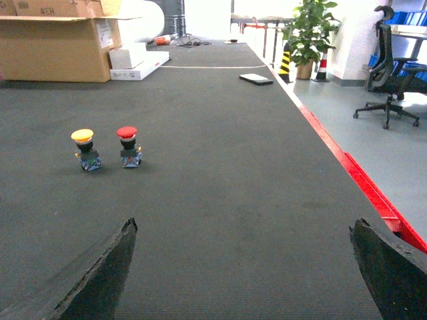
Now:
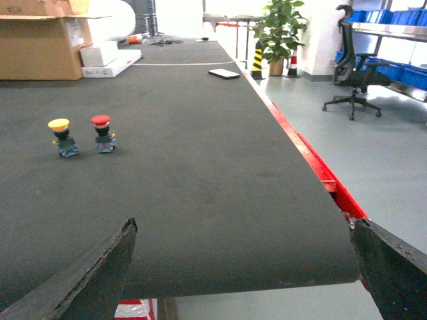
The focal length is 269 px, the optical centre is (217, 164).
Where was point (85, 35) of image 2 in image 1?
[114, 36]
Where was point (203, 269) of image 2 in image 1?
out of view
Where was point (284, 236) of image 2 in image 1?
[345, 294]
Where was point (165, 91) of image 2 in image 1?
[194, 97]
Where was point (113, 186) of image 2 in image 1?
[138, 210]
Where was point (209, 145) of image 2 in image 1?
[245, 163]
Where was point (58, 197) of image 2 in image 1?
[77, 221]
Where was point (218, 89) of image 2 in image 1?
[250, 96]
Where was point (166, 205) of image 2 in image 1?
[198, 239]
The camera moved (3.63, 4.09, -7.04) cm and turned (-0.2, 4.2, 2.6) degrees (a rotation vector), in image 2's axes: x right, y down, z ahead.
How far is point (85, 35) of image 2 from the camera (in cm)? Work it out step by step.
Same point in image 1: (114, 36)
Lens distortion: small
Without the rotation = (114, 36) rotated by (0.2, -4.2, -2.6) degrees = (84, 36)
Disparity in x = 84 - 85 = -1 px, too small to triangulate
Estimated depth ≈ 124.8 cm
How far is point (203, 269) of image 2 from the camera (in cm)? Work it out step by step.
Same point in image 1: out of view, so can't triangulate
Estimated depth ≈ 37.2 cm
